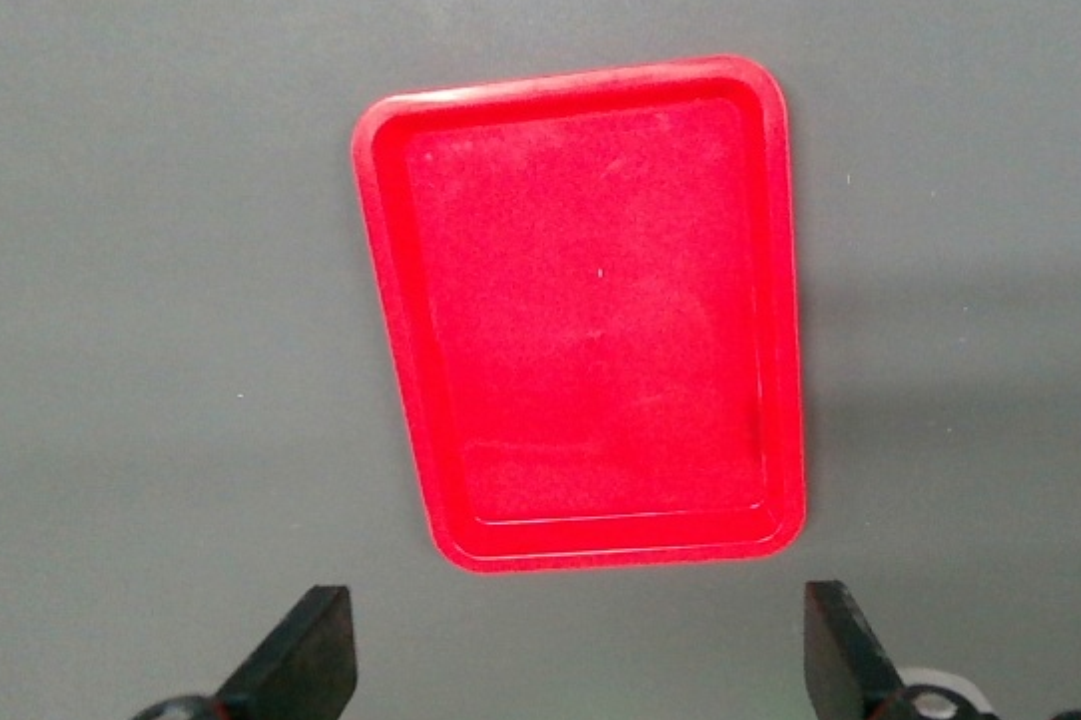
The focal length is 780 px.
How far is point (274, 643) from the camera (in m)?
0.13
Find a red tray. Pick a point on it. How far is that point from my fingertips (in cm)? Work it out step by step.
Where the fingertips would meet: at (581, 634), depth ≈ 16.4 cm
Red tray: at (587, 314), depth ≈ 51.9 cm
Forward = object depth - fingertip depth = 51.9 - 16.4 = 35.5 cm
Right of the fingertips ≈ -1.8 cm
Down from the fingertips ≈ -8.1 cm
Straight-line distance = sqrt(forward^2 + right^2 + down^2) = sqrt(35.5^2 + (-1.8)^2 + (-8.1)^2) = 36.5 cm
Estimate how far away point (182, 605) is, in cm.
61.3
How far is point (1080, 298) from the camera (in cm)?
49.7
